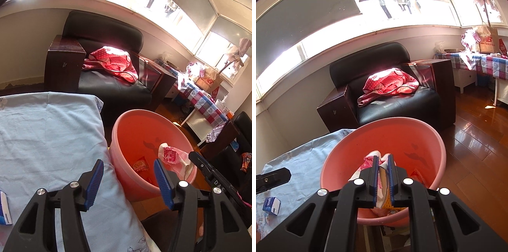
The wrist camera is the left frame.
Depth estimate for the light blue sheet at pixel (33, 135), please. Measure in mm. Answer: 186 millimeters
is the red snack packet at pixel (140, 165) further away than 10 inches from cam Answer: yep
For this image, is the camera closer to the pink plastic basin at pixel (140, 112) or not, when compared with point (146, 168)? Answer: yep
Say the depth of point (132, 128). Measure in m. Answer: 0.327 meters
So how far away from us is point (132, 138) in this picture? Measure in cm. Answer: 35.9 centimeters
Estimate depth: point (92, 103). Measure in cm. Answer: 30.0 centimeters
